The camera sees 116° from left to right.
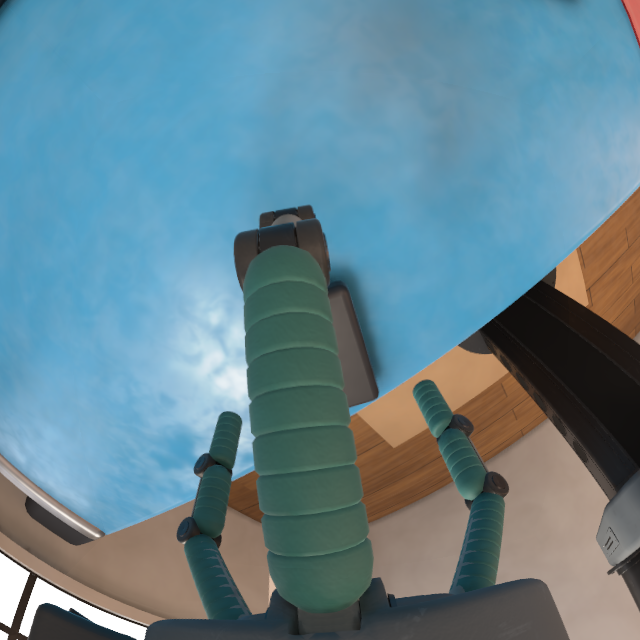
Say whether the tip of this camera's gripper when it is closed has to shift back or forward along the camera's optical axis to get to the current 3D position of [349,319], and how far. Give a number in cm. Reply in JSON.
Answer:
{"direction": "forward", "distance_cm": 9.1}

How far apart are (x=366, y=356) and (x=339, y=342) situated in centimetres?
3.1

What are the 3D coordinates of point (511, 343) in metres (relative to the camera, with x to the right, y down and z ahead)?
(0.502, 0.062, 0.724)

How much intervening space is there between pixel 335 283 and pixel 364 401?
124 millimetres

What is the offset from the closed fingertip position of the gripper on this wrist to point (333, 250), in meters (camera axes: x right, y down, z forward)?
(0.013, -0.080, 0.089)

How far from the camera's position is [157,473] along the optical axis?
385 millimetres

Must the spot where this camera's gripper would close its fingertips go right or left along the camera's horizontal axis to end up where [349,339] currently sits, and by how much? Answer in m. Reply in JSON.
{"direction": "right", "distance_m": 0.027}

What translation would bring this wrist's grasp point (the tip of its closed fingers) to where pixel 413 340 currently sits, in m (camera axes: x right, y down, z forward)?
(0.095, -0.001, 0.133)

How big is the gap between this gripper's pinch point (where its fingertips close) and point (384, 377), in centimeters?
17.1

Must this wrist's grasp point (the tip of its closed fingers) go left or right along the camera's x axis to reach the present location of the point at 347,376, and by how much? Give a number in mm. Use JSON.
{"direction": "right", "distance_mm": 27}

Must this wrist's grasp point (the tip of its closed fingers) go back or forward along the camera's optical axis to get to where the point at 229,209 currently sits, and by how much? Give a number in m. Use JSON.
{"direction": "forward", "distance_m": 0.067}

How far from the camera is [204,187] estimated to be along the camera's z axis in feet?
0.762

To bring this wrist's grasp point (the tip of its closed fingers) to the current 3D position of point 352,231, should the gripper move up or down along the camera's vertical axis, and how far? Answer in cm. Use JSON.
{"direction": "up", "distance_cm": 9.6}

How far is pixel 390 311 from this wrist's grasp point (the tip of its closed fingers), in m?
0.139

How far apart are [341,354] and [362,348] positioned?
0.020 m

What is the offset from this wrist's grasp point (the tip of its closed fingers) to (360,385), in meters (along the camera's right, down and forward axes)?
(0.040, 0.041, 0.122)

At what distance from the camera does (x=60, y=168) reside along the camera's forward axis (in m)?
0.205

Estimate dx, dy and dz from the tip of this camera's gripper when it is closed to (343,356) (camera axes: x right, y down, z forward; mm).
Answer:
(22, 11, 106)

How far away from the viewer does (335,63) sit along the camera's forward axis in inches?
7.61

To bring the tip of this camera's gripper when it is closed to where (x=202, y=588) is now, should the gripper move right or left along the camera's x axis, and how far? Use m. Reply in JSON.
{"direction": "left", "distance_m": 0.043}
